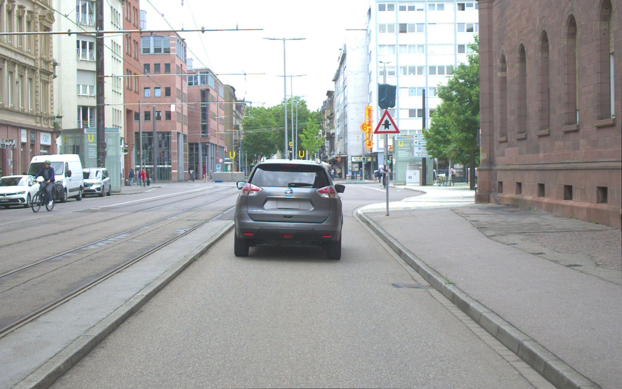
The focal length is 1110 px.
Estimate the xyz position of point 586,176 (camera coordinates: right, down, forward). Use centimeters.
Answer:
(669, -34, 2673)

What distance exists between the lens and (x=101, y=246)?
18744 mm

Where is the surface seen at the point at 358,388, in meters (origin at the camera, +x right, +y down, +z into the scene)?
(0.33, 1.32, 7.43)

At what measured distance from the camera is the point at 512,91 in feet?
123

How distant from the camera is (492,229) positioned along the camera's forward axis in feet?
74.0

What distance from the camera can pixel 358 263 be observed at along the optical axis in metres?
17.1

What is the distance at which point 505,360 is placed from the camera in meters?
8.70

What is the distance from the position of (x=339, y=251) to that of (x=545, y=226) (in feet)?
20.8

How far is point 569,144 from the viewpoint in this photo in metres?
29.0

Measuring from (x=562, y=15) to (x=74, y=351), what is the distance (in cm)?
2398

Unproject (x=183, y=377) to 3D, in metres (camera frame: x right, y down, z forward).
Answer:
(-0.87, 1.29, 7.70)

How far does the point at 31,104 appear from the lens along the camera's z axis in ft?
216

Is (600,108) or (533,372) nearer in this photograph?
(533,372)

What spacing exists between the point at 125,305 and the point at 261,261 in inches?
247

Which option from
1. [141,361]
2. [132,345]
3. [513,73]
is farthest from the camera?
[513,73]

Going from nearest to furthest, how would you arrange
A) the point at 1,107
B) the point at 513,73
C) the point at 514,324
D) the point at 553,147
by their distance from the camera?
the point at 514,324 → the point at 553,147 → the point at 513,73 → the point at 1,107

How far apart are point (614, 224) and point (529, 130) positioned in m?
11.4

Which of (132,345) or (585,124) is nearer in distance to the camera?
(132,345)

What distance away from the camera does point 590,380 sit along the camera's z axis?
7.46 m

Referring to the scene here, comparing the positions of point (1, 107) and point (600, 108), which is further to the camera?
point (1, 107)

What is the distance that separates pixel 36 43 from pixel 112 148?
841cm

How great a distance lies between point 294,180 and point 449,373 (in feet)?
32.0

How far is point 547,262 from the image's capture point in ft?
51.4
